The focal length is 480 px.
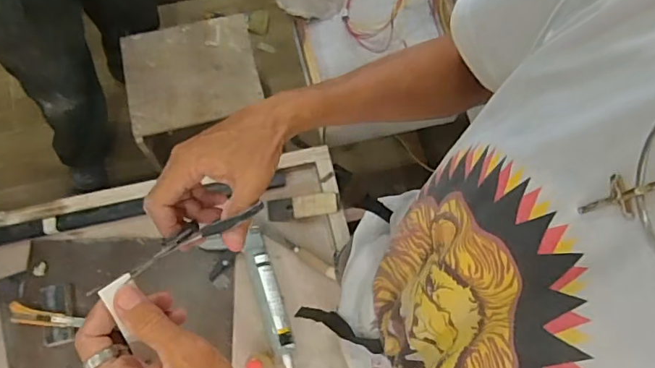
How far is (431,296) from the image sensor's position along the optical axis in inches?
13.81

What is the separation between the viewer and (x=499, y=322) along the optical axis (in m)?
0.287

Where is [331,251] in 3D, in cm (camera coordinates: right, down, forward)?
(0.6, 15.5, 109.7)

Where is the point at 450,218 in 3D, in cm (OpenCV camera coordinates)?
(8.5, 2.5, 34.0)

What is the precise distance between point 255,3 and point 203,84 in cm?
68.5

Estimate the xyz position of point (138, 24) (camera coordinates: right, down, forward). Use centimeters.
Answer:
(-55.9, -46.7, 141.1)

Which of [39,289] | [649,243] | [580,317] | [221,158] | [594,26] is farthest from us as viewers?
[39,289]

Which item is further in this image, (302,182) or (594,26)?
(302,182)

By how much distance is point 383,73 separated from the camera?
0.445 meters

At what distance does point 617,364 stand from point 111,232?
107.5 cm

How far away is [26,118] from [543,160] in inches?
67.68

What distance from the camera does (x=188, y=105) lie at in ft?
4.122

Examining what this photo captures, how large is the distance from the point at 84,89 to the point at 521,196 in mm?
1227

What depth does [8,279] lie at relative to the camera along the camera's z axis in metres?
1.030

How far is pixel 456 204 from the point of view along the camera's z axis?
334 mm

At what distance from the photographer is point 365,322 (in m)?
0.558

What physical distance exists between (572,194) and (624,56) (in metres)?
0.068

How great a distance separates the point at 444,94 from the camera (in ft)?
1.553

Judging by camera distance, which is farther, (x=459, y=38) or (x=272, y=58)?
(x=272, y=58)

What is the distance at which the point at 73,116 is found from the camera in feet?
4.157

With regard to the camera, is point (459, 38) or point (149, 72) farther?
point (149, 72)

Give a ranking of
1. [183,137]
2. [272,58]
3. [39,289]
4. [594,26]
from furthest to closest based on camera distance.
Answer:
1. [272,58]
2. [183,137]
3. [39,289]
4. [594,26]

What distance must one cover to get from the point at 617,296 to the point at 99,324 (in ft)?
0.920
